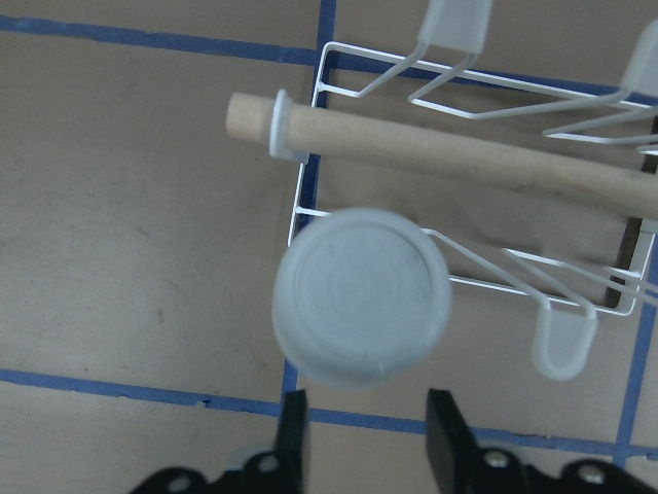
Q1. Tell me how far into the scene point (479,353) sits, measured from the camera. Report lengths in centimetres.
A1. about 32.6 cm

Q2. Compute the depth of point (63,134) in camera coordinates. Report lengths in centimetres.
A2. about 31.1 cm

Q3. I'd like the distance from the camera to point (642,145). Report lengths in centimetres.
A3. about 30.3 cm

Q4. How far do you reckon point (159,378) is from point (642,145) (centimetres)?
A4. about 35.5 cm

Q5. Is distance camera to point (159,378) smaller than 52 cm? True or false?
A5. true

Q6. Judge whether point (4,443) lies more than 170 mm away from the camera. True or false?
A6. true

